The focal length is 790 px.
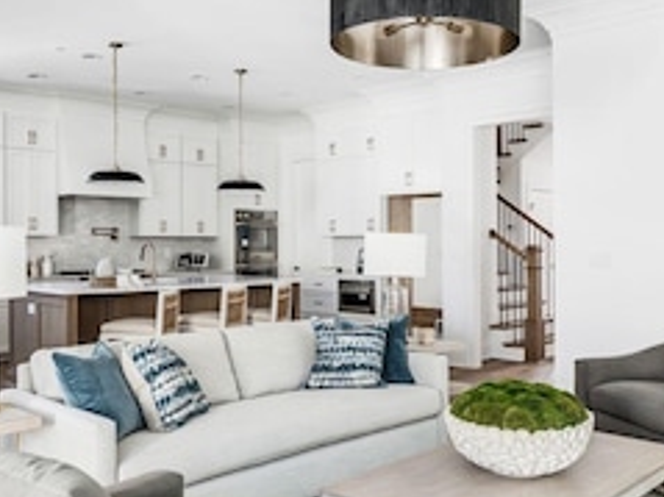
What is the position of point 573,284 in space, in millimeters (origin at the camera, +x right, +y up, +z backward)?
(1662, -235, -5388)

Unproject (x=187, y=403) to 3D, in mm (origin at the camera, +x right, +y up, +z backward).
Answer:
(-623, -663, -3458)

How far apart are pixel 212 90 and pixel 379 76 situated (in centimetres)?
186

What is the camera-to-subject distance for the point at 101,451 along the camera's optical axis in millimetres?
2981

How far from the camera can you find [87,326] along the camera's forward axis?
6.63 metres

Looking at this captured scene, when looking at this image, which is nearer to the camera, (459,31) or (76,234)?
(459,31)

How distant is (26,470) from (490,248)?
6.23m

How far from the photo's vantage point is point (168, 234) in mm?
9273

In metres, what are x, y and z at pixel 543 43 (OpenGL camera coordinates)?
(1.70, 1.66, -6.18)

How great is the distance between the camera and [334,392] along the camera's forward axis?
404cm

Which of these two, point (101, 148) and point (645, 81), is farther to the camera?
point (101, 148)

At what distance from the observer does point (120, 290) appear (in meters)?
6.84

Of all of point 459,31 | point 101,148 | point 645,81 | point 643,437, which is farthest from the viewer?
point 101,148

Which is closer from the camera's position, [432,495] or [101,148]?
[432,495]

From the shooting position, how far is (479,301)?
287 inches

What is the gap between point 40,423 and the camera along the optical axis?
3128mm

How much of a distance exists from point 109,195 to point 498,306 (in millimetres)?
4382

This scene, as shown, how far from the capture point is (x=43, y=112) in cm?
824

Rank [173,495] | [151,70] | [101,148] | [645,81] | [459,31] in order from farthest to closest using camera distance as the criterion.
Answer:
[101,148]
[151,70]
[645,81]
[459,31]
[173,495]

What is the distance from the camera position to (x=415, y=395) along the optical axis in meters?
4.15

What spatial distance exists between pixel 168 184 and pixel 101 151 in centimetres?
94

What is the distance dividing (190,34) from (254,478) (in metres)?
3.71

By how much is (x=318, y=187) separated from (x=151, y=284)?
267 centimetres
